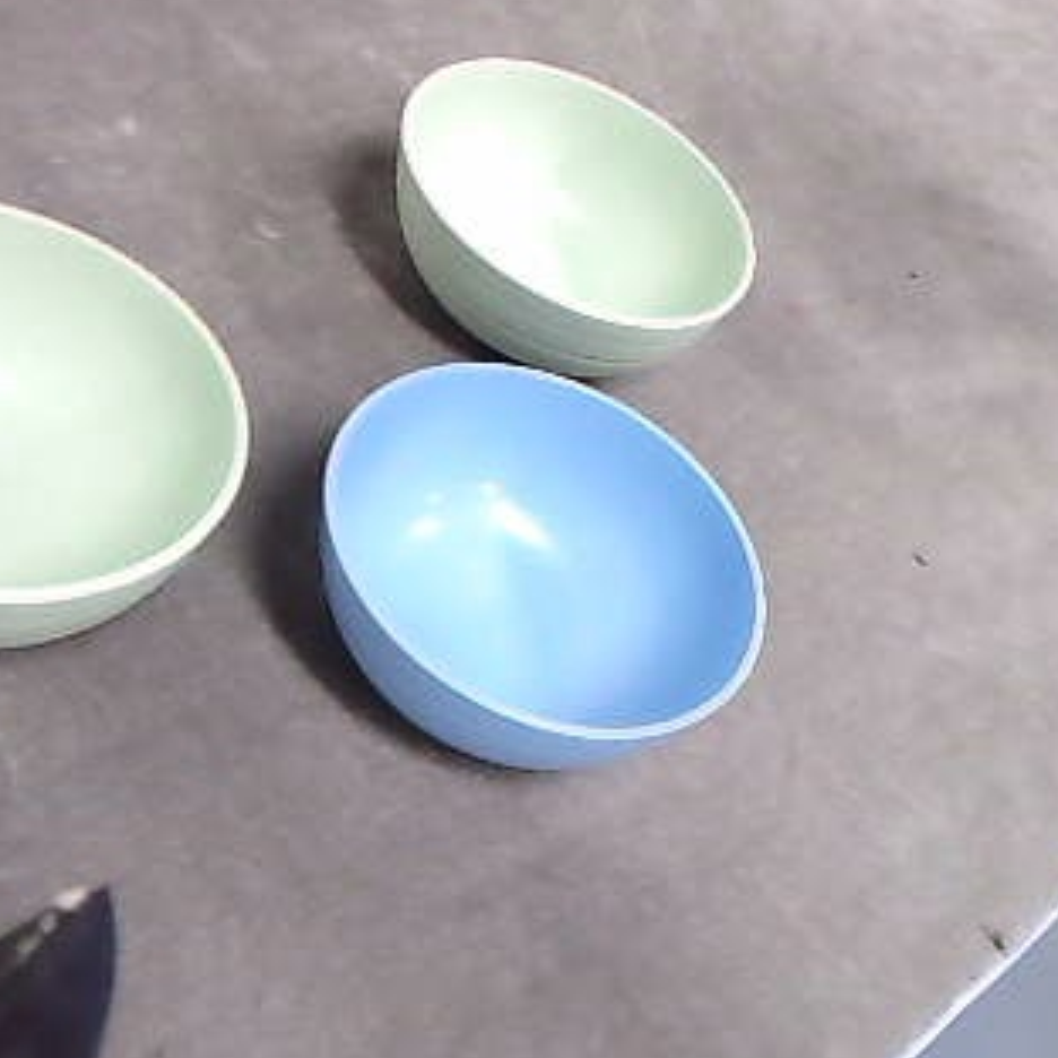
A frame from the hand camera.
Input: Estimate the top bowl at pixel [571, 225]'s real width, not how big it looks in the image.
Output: about 13.7 cm
